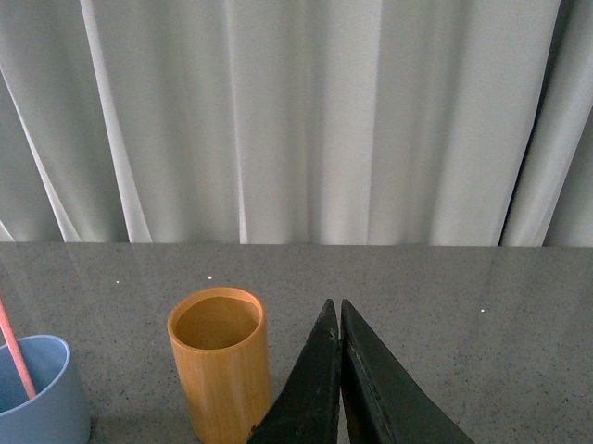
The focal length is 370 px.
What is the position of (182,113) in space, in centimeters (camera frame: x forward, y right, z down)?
(57.0, -17.8, -17.7)

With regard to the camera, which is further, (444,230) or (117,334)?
(444,230)

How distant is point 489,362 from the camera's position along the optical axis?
1.395 feet

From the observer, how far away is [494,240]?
25.25 inches

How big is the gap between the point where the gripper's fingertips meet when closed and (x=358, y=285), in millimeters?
468

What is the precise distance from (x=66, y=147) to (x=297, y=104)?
1.219ft

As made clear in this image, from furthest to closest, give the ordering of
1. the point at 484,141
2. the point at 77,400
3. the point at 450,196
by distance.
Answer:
the point at 450,196, the point at 484,141, the point at 77,400

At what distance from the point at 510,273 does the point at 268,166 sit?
1.365ft

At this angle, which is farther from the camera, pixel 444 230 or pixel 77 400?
pixel 444 230

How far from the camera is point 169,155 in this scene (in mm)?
588

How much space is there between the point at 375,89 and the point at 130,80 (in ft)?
1.127

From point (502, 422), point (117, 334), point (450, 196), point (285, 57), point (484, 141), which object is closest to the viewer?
point (502, 422)

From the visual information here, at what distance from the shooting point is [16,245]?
0.665 metres

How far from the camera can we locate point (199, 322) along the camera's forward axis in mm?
343

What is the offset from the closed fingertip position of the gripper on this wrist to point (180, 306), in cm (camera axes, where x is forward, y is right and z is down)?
(22.4, -11.1, 4.8)

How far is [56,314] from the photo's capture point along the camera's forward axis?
511 millimetres

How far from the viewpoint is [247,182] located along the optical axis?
598mm

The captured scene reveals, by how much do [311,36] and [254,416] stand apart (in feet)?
1.554

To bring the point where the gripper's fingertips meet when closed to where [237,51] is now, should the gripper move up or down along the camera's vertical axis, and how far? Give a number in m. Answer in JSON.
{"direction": "up", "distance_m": 0.260}

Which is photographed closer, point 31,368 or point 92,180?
point 31,368

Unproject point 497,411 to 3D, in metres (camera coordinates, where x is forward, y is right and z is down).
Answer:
(0.373, 0.204, 0.189)

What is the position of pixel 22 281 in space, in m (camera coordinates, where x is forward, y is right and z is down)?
(0.576, -0.433, 0.087)

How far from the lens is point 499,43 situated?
0.486 meters

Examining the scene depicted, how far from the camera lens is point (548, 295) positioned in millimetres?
526

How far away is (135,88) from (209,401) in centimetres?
43.5

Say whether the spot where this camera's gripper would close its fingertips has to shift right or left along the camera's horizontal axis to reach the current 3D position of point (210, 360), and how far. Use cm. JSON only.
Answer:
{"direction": "left", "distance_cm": 7.4}

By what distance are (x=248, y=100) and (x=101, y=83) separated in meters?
0.204
